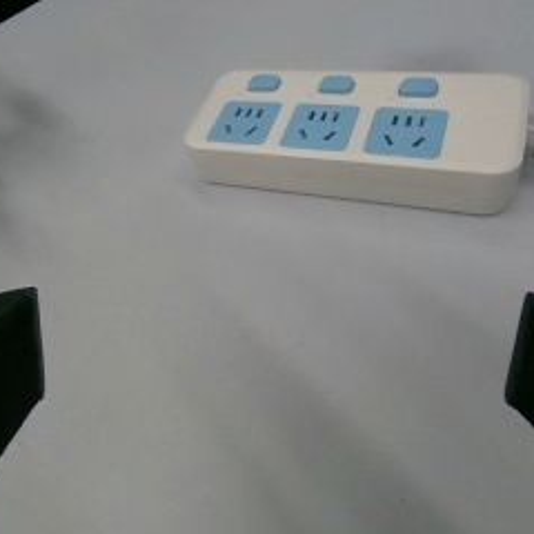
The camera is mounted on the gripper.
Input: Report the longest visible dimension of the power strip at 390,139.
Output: approximately 0.163 m
